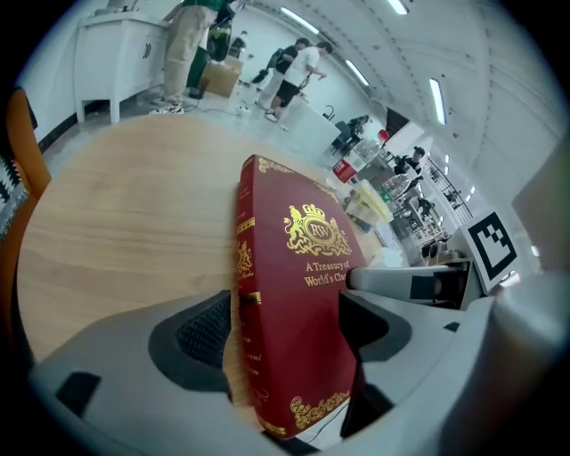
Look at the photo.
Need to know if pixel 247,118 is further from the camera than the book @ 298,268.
yes
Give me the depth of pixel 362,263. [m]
0.174 metres
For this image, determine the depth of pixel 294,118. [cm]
200.5 centimetres
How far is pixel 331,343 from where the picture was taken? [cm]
8.1 centimetres
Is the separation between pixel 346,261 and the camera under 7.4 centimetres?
no
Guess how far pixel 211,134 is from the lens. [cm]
20.7 centimetres
